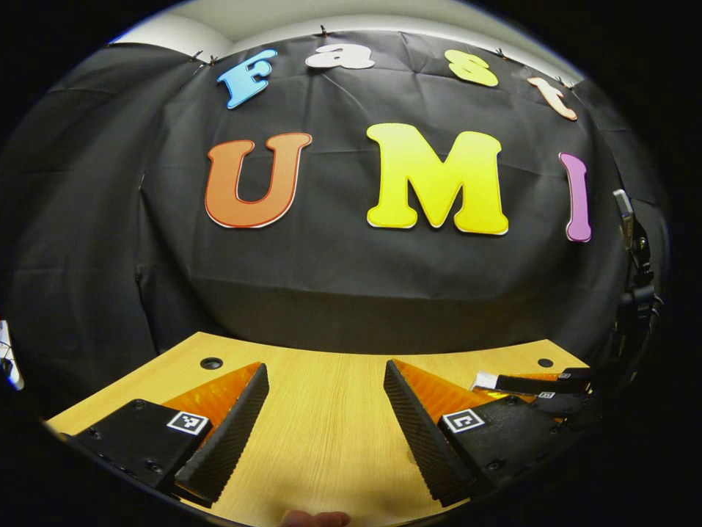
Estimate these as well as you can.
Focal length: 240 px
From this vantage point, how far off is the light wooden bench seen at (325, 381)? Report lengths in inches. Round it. 15 inches from the camera.
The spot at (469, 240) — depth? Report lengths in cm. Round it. It's 48 centimetres away.
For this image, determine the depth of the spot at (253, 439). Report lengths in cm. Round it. Around 21 centimetres.
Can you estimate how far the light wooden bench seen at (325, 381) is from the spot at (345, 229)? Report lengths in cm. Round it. Best guess: 34 centimetres.
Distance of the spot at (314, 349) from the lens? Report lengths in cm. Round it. Around 50 centimetres.
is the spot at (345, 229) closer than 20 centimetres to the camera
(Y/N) N
